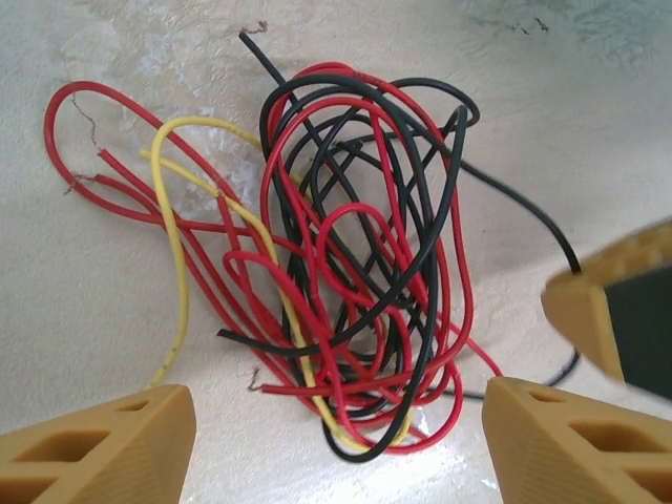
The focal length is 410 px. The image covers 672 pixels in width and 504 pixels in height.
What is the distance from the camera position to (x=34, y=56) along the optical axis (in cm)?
16.4

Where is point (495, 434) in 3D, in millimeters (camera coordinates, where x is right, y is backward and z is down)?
(36, -89, 40)

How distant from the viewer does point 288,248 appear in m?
0.170

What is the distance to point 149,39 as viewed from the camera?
7.07 inches

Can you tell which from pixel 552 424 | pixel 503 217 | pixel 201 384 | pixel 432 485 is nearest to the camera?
pixel 552 424

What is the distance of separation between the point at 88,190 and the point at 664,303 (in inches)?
8.02

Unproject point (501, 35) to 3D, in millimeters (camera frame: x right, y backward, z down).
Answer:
(103, -245, -129)

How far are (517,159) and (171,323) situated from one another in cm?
20.0

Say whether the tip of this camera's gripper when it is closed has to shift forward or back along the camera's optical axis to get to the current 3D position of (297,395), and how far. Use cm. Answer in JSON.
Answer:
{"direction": "forward", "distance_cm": 6.5}

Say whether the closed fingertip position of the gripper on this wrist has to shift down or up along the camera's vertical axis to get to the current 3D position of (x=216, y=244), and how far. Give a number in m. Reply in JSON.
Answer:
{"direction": "up", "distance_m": 0.036}

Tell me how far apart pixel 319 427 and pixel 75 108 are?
6.57 inches

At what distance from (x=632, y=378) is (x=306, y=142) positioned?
155mm

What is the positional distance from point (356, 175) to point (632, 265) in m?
0.117

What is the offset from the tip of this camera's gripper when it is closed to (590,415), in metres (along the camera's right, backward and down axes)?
(0.045, 0.022, -0.005)

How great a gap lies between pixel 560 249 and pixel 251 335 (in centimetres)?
17.7

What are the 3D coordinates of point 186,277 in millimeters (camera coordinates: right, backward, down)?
(-58, -164, 11)

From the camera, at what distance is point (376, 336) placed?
0.607 feet

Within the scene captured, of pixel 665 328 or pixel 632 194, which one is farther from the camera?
pixel 632 194

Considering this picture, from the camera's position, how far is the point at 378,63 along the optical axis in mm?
214

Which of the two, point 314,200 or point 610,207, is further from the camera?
point 610,207

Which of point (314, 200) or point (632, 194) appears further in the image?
point (632, 194)

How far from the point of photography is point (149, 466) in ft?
0.244

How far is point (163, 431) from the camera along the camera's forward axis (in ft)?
0.261

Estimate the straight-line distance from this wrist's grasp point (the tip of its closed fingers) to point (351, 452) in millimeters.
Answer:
96

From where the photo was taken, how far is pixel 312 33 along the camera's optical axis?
205 millimetres

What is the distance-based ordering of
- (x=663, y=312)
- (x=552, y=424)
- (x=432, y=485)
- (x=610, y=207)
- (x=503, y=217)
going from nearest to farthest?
(x=552, y=424)
(x=663, y=312)
(x=432, y=485)
(x=503, y=217)
(x=610, y=207)

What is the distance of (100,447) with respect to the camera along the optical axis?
2.58 inches
